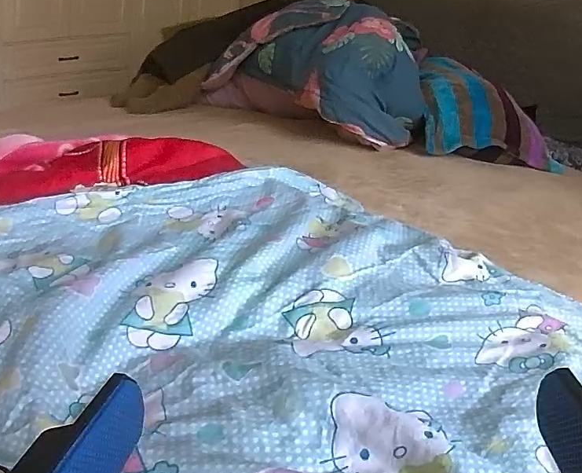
Q: Range to the spot at (x=137, y=270)?
A: approximately 18.2 inches
Q: I want to know how far the spot at (x=360, y=158) is from the camera.
A: approximately 43.3 inches
Q: Depth reading at the spot at (x=581, y=76)?
A: approximately 55.0 inches
